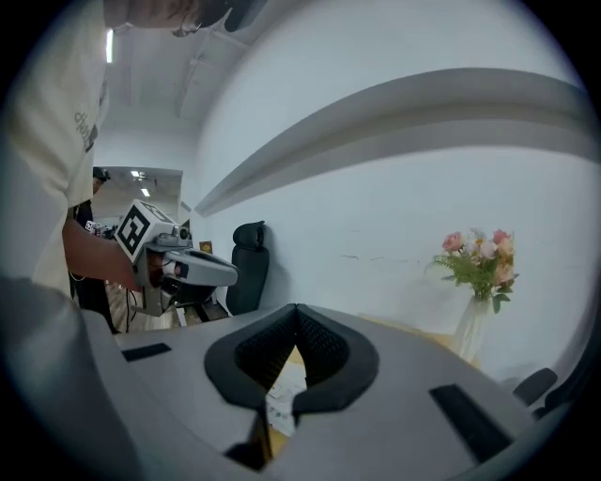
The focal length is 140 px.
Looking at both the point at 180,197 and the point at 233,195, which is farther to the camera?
the point at 180,197

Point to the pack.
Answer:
(282,400)

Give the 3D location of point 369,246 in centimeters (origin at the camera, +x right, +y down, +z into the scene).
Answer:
(24.5, 3.6, 47.3)

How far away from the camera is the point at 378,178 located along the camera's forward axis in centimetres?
43.5

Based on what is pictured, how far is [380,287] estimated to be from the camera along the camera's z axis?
44.6cm

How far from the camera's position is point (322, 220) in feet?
1.964

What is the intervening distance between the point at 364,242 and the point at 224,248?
1415 mm

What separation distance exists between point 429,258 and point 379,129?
47.6cm

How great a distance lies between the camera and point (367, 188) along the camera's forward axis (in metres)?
0.465

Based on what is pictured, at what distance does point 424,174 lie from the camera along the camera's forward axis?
0.335m

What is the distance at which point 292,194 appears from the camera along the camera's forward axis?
0.706m

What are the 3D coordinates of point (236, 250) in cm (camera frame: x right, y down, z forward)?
(-47.7, 10.2, 99.7)

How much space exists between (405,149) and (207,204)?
6.705 ft

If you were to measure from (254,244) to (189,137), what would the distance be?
8.634ft

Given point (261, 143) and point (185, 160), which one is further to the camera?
point (185, 160)

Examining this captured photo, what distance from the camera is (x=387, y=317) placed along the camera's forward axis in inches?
16.67

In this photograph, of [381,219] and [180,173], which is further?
[180,173]

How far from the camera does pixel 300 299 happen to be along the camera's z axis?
28.08 inches
